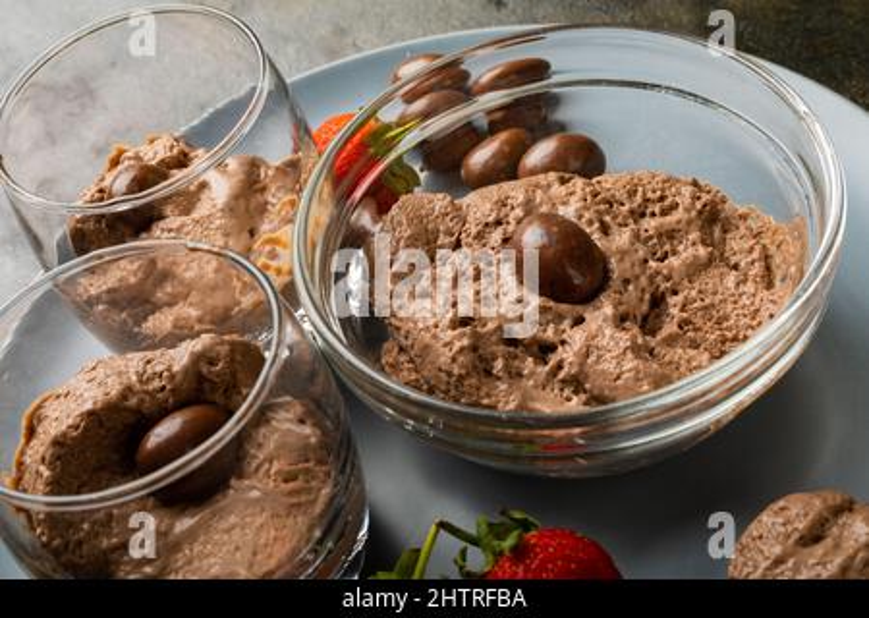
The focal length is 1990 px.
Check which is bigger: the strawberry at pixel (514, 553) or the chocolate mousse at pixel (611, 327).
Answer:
The chocolate mousse
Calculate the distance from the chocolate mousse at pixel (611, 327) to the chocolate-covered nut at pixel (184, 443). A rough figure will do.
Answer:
~10 cm
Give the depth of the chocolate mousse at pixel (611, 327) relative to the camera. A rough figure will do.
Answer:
~44 cm
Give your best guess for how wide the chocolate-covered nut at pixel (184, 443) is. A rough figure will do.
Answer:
~2 cm
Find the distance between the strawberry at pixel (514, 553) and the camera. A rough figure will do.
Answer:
~42 cm
